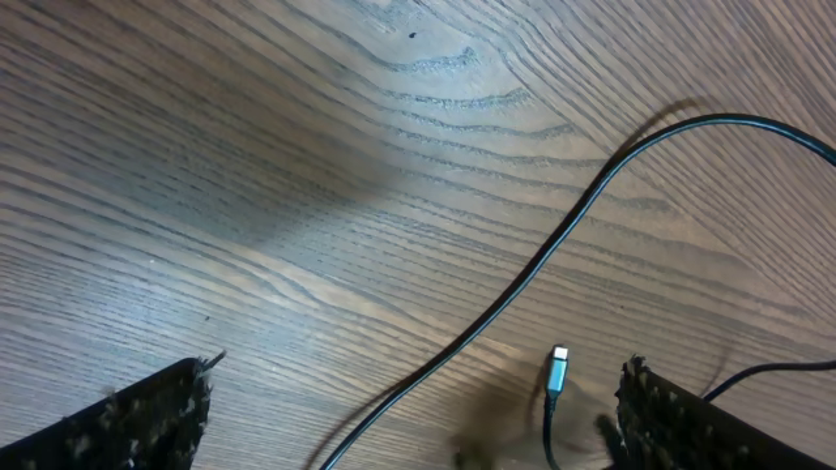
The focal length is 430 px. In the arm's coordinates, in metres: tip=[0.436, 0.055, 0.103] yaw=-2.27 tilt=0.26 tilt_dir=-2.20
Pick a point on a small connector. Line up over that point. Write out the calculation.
Small connector: pixel (558, 366)
Spot straight below the gripper: (355, 209)
Gap right in the image ≈ 0.122 m
Gap up in the image ≈ -0.121 m
Image right, in the arm's axes = (cos(yaw), sin(yaw)) = (cos(-2.27), sin(-2.27)) = (-0.644, -0.765)
Image up, in the arm's axes = (-sin(yaw), cos(yaw)) = (0.765, -0.644)
Move = gap right * image right + gap up * image up = 0.122 * (-0.644, -0.765) + (-0.121) * (0.765, -0.644) = (-0.171, -0.015) m
Goal = tip + move = (0.436, 0.055) + (-0.171, -0.015) = (0.265, 0.040) m
Length of the move = sqrt((-0.171)^2 + (-0.015)^2) = 0.172 m
Already lined up (within 0.02 m)? 0.172 >= 0.02, so no
